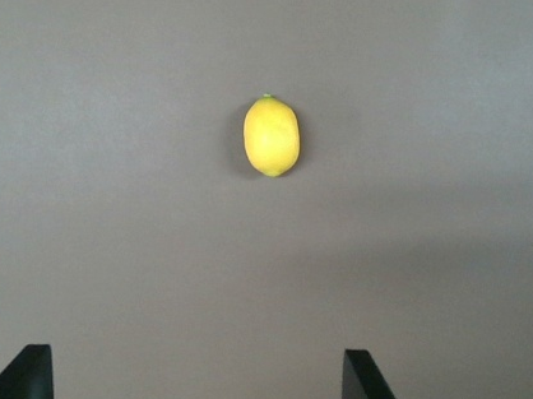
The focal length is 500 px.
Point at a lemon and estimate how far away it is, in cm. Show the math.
Pixel: (269, 129)
Opposite edges: (271, 96), (271, 176)
Size in pixels = 176 - 96 = 80 px
True size ≈ 8.7 cm
Distance from the camera = focal length · true size / size in pixels = 500 · 8.7 / 80 = 54.4 cm
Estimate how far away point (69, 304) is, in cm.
60.1
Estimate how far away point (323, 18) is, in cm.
57.6
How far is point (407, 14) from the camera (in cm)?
57.4
